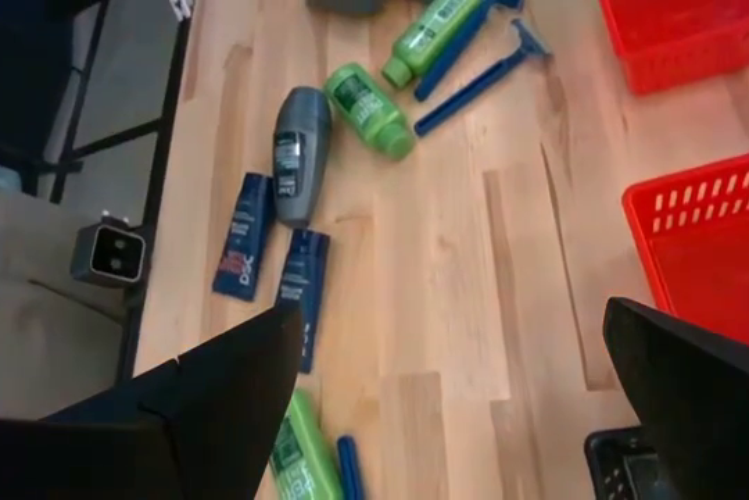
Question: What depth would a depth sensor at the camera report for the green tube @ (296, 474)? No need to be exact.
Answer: Approx. 28 centimetres.

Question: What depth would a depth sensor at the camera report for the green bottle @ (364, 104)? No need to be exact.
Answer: Approx. 35 centimetres.

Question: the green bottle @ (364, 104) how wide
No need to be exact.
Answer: Approx. 3 centimetres.

